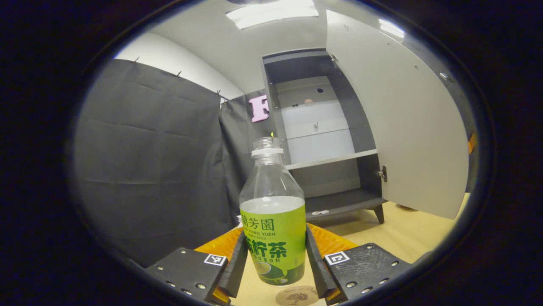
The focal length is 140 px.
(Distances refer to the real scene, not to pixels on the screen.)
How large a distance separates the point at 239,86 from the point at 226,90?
648mm

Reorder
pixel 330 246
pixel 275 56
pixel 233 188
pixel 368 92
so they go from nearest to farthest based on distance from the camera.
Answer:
pixel 330 246, pixel 368 92, pixel 275 56, pixel 233 188

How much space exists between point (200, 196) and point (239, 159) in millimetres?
496

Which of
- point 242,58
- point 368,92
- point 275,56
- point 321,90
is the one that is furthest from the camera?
point 242,58

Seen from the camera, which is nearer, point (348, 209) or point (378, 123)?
point (378, 123)

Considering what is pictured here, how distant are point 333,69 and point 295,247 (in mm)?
868

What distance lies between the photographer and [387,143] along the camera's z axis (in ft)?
1.03

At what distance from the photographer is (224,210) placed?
1.01m

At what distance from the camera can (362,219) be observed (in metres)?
0.48

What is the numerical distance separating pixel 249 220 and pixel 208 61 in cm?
273.4

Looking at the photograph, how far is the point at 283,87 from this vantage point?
0.82 metres

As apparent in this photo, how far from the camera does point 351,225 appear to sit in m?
0.48

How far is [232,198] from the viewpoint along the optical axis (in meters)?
1.09

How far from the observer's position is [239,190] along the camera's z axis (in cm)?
110.5

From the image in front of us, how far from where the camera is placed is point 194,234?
0.71 m

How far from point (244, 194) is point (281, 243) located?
0.199 ft

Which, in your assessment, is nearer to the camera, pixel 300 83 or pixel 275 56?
pixel 275 56

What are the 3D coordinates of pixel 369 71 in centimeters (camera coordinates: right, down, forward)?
(31.7, -30.4, 26.6)

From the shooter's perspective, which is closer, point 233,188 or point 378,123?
point 378,123

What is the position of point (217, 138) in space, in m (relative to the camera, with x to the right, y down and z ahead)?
(-0.514, -0.179, 1.214)

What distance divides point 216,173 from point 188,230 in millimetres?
594

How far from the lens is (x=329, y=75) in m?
0.67

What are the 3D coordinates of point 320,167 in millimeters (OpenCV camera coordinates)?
(267, 76, 701)
